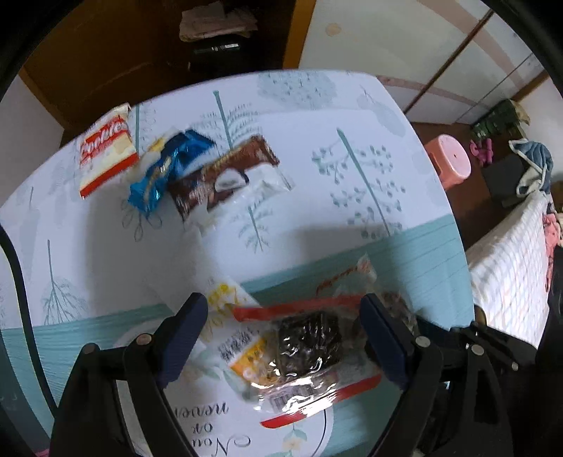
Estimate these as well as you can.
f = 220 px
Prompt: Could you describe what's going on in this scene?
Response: A black two-fingered gripper is reaching over a pale table decorated with plant drawings and a teal band. Between its fingers is a clear packet with red edges, and several other small snack wrappers lie scattered on the table. Beyond the table there is a dark floor with a few household things around it.

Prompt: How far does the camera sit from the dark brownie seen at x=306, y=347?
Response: It's roughly 4.5 inches from the lens.

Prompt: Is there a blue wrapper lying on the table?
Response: Yes, there is.

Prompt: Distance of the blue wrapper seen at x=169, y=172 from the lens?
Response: The depth is 5.1 inches.

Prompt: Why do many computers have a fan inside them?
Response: The fan moves air through the computer to keep its parts from overheating.

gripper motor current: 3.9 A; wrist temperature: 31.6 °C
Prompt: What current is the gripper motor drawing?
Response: 3.9 A

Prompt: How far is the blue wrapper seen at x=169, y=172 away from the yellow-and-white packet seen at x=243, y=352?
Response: Roughly 4.9 inches in a straight line.

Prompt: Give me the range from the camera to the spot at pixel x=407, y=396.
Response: 1.6 inches, roughly.

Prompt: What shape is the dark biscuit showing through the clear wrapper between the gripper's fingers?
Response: The dark biscuit looks round.

